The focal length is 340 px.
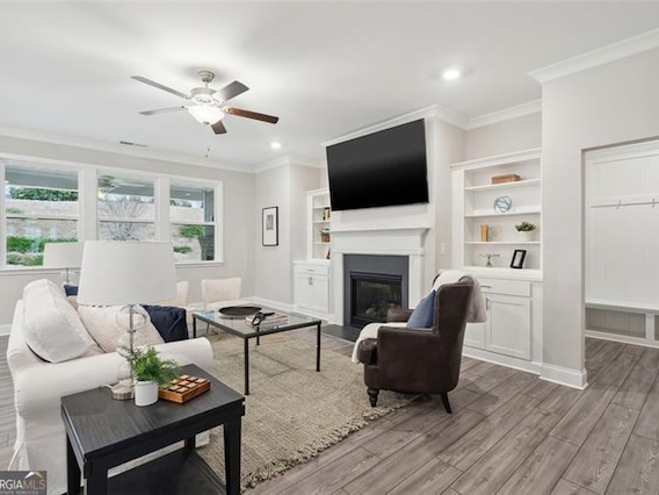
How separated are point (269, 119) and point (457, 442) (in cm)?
296

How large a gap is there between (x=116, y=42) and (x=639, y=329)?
243 inches

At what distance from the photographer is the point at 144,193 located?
235 inches

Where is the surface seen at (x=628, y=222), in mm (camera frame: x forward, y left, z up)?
(4103, -3717, 311)

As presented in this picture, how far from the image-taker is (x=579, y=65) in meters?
2.79

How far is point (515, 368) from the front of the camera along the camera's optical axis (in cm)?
332

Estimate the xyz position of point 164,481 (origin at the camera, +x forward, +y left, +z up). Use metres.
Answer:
(1.62, 0.75, -1.07)

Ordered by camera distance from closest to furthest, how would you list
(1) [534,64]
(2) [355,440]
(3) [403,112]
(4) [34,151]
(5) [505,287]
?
(2) [355,440], (1) [534,64], (5) [505,287], (3) [403,112], (4) [34,151]

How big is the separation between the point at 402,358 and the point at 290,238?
3972 mm

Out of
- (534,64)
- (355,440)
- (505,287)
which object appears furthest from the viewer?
(505,287)

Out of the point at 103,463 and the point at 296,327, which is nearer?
the point at 103,463

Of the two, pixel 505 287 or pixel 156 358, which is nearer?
pixel 156 358

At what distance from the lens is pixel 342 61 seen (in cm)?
293

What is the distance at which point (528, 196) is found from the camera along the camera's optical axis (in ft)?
12.1

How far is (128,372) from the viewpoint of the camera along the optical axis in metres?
1.64

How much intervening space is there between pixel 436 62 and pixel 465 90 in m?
0.70

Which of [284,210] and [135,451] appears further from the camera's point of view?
[284,210]

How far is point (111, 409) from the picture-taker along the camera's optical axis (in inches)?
58.1

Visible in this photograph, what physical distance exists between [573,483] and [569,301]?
63.8 inches

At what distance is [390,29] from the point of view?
2477 mm

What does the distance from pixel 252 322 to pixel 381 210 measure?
224 centimetres

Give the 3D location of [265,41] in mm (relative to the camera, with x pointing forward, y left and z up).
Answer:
(2678, 489, 1585)

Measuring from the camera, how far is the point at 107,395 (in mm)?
1602
